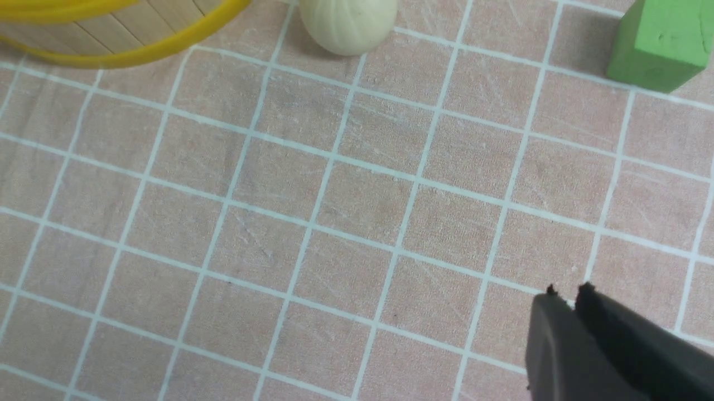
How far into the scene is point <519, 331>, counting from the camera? 0.256 metres.
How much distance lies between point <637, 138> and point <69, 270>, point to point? 0.312 metres.
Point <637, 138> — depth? 0.267 metres.
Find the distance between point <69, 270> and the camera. 0.277 metres.
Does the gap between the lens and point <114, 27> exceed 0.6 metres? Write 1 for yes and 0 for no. 0
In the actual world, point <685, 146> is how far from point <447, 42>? 0.137 metres.
